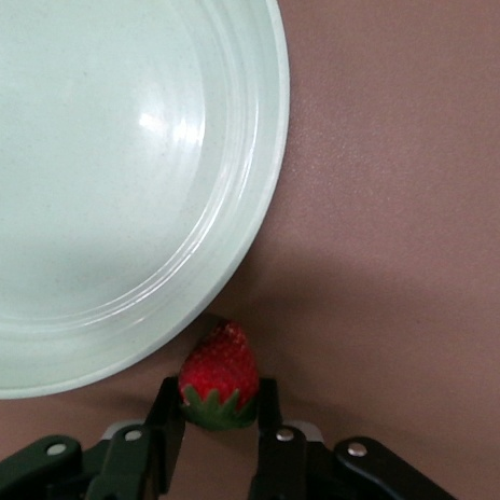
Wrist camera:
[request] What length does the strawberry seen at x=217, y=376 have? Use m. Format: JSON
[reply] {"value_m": 0.038}
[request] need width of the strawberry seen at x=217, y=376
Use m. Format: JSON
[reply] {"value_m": 0.027}
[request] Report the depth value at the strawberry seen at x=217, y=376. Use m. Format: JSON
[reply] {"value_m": 0.136}
